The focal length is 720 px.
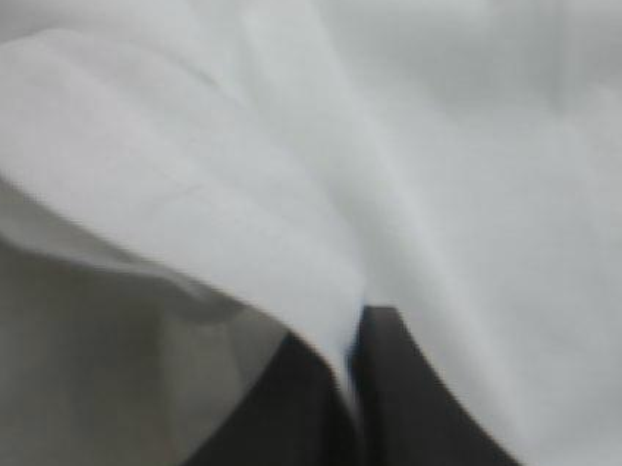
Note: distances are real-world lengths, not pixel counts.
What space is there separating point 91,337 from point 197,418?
0.029 meters

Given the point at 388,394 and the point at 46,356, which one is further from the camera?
the point at 46,356

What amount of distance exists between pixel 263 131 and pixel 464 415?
0.336 ft

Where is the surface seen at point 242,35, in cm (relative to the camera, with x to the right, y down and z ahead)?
(-1.7, -5.0, 17.9)

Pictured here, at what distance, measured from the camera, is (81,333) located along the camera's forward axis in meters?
0.167

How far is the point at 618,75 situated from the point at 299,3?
0.308ft

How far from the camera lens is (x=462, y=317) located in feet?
0.620

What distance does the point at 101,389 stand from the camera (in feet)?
0.550

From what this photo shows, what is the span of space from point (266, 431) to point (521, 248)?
129 millimetres

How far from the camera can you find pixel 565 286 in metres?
0.197

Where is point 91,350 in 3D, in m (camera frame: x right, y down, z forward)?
(-0.048, 0.026, 0.167)

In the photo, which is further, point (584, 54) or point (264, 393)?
point (584, 54)

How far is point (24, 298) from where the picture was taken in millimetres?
165

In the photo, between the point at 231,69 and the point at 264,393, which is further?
the point at 231,69

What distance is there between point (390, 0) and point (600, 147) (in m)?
0.073

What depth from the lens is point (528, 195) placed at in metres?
0.196

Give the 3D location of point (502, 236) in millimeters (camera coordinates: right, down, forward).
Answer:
(51, 1, 194)

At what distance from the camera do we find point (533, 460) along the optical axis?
19.2 centimetres

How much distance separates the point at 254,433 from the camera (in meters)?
0.082

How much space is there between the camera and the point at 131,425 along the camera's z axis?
168 mm
